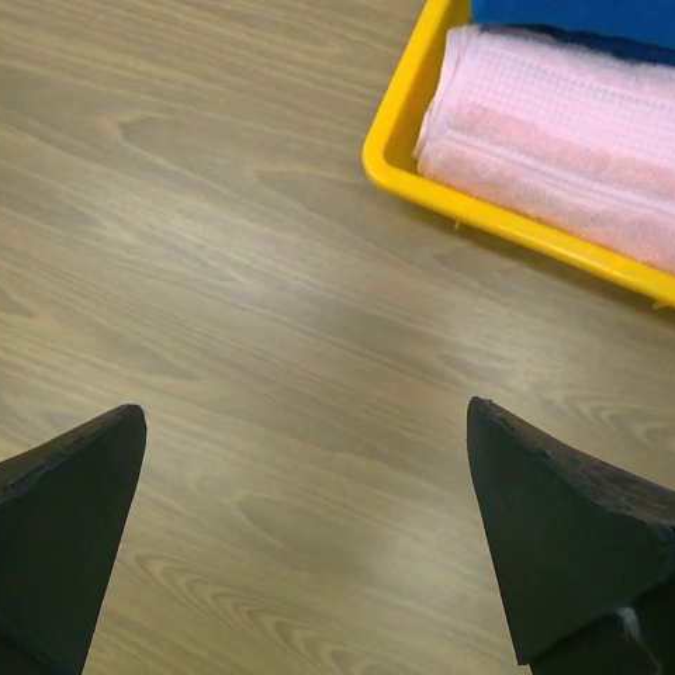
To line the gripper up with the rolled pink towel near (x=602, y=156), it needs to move 139 mm to the right.
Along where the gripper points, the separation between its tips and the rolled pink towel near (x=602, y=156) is 155 mm.
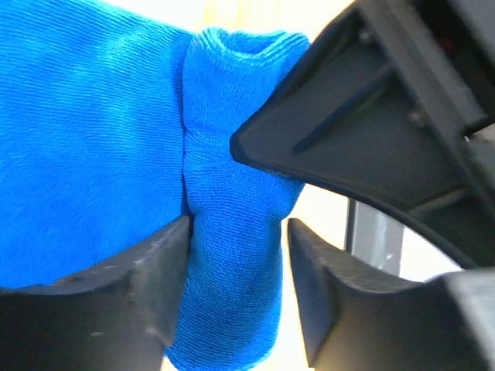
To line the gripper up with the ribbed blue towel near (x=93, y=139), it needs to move 56 mm to the left.
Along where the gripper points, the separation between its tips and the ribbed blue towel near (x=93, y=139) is 10 mm.
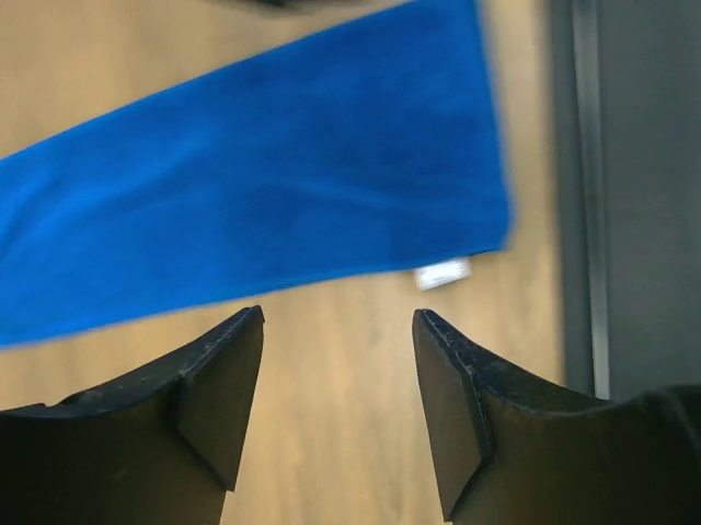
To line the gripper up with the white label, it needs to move 57 mm to the right.
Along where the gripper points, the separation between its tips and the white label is 73 mm.
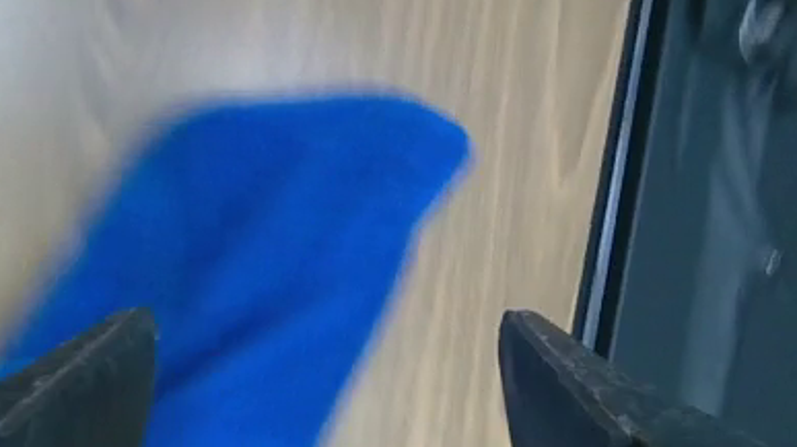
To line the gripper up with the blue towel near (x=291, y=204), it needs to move 16 mm to the left.
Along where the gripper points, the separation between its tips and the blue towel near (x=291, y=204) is 93 mm.
